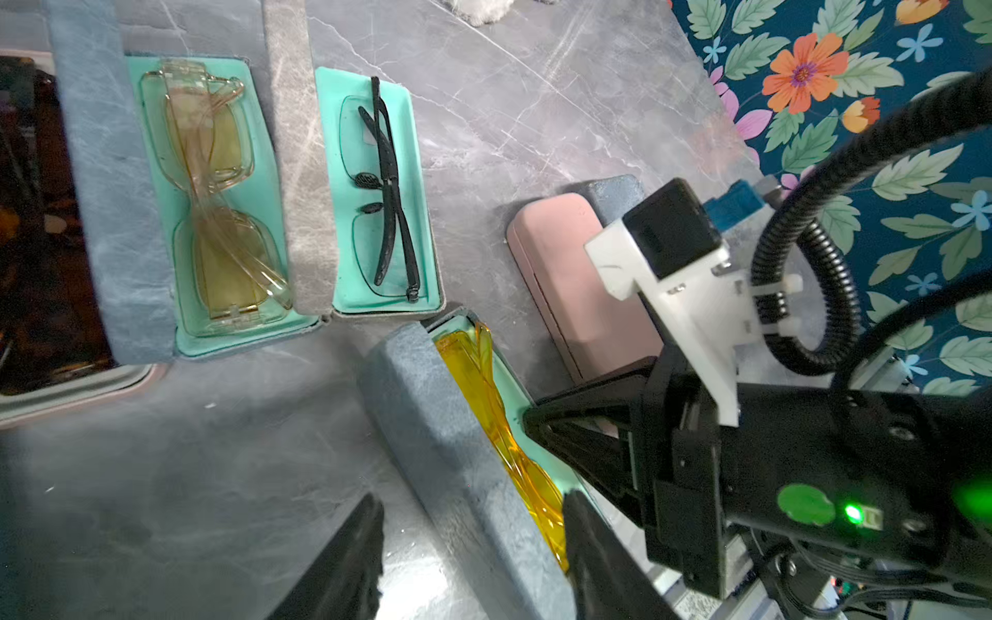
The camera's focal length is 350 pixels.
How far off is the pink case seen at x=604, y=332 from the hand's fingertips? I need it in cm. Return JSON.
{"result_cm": 16.8}
